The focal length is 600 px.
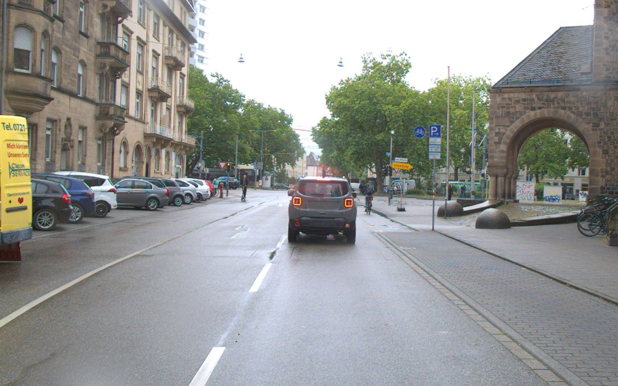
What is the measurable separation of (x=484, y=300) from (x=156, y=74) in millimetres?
48693

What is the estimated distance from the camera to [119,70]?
4067 centimetres

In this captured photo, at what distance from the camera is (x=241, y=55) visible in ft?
133

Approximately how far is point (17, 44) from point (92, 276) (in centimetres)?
2203

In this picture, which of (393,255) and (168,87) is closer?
(393,255)

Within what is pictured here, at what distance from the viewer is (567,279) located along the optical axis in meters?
9.48

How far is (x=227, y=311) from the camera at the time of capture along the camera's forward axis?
6.97 metres

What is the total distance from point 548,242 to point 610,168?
18797mm

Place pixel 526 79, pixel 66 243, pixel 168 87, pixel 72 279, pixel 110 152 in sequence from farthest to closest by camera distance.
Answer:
pixel 168 87 → pixel 110 152 → pixel 526 79 → pixel 66 243 → pixel 72 279

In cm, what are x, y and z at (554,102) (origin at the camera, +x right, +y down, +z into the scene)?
(1342, -473, 3225)

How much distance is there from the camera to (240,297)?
26.2ft

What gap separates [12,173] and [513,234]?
1399 centimetres

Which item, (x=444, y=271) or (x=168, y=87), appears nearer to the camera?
(x=444, y=271)

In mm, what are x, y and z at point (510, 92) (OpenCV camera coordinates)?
(11422, -5434, 33490)

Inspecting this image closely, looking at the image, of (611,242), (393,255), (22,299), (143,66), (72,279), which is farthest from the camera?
(143,66)

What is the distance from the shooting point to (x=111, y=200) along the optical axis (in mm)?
22960

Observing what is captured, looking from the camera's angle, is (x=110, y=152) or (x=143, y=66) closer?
(x=110, y=152)

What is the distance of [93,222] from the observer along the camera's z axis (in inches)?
804

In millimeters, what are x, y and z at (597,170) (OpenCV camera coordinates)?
(15501, -1155, 31604)

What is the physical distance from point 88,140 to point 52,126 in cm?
450

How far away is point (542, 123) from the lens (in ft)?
123

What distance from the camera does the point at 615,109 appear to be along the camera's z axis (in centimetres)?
3121

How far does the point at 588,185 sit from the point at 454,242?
19.4 m
